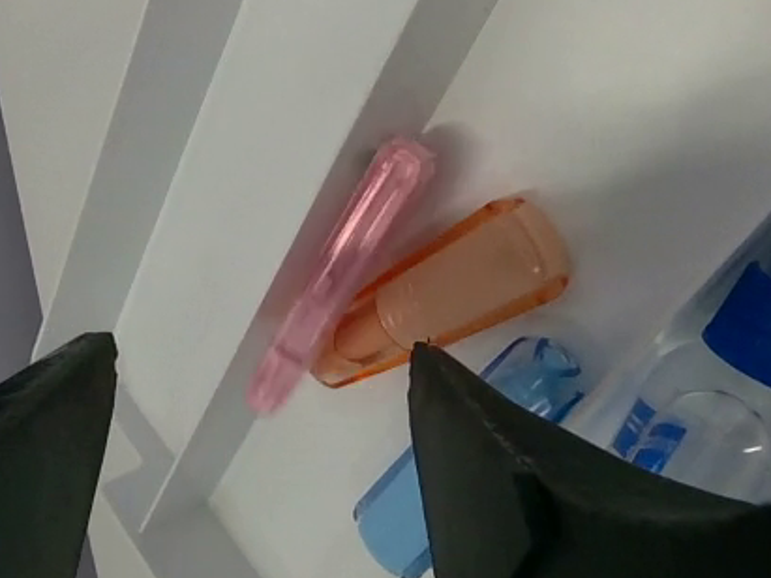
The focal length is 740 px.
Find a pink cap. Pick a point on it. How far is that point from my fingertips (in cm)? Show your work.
Where the fingertips would meet: at (257, 357), depth ≈ 14.9 cm
Pink cap: at (342, 271), depth ≈ 19.8 cm
Ahead = object depth - fingertip depth = 19.8 - 14.9 = 4.9 cm
Right of the fingertips ≈ 2.1 cm
Down from the fingertips ≈ -1.8 cm
Distance = √(ahead² + right² + down²) = √(4.9² + 2.1² + (-1.8)²) = 5.6 cm
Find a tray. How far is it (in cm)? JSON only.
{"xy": [179, 466], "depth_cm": 25.8}
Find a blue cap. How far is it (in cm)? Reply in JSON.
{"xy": [396, 524], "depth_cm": 20.4}
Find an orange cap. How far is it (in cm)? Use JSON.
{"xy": [458, 286], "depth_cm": 18.3}
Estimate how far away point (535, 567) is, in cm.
7.3
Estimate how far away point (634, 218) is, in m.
0.162
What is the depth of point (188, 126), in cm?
25.6
